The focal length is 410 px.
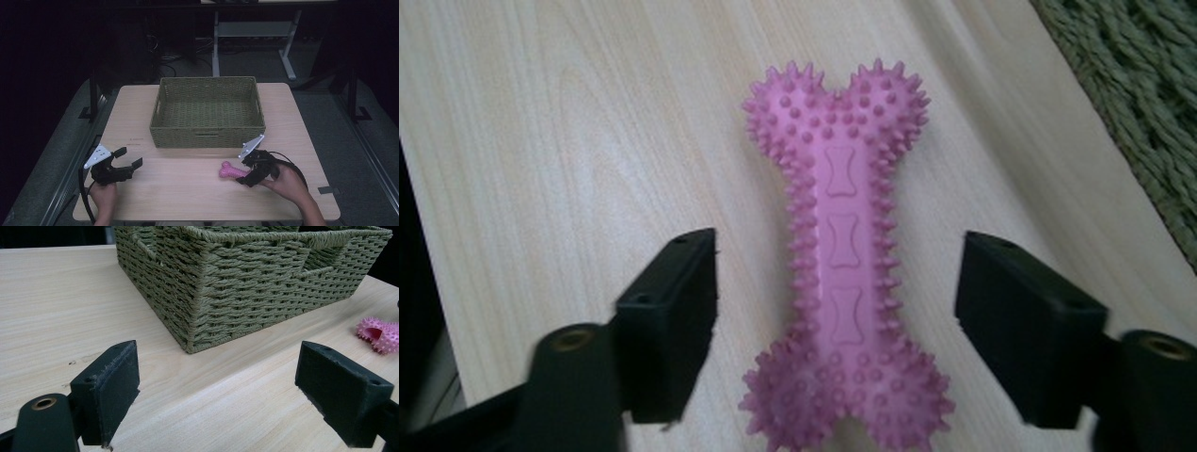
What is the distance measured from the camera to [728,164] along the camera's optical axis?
0.500ft

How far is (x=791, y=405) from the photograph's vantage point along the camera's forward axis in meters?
0.110

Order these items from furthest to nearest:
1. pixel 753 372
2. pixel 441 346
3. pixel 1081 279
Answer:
pixel 441 346
pixel 1081 279
pixel 753 372

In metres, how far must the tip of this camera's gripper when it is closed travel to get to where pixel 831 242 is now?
0.006

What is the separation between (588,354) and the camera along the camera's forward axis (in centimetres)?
6.1

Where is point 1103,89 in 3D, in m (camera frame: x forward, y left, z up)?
(0.141, -0.107, 0.047)

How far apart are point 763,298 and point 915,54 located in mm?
109

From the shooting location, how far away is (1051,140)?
5.83 inches

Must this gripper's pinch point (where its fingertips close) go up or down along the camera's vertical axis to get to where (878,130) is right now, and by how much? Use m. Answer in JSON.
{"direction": "up", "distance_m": 0.035}

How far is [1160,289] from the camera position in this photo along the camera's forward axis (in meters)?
0.137

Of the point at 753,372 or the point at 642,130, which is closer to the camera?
the point at 753,372

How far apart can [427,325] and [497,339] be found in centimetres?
12.5

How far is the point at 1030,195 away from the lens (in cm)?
14.5

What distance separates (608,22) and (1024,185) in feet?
0.569

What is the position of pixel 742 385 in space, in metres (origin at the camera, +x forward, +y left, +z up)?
(0.138, 0.018, -0.054)

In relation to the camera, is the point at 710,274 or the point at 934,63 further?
the point at 934,63

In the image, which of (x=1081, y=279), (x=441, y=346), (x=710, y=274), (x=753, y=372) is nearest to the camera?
(x=710, y=274)

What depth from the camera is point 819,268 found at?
0.383 ft

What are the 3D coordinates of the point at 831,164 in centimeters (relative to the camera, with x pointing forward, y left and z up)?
(12.1, -1.0, 1.8)

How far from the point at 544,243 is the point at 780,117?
98 mm

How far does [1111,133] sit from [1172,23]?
0.039 m

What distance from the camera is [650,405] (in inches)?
2.75

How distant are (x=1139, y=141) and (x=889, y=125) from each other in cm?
8.8

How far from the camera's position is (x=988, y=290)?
0.277ft

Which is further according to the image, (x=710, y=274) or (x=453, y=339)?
(x=453, y=339)

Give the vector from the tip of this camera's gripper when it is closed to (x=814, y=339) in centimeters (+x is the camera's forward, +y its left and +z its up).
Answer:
(0.1, 0.4, -2.5)

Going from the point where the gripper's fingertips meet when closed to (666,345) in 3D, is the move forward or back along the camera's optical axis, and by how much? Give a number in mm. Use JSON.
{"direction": "back", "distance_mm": 45}
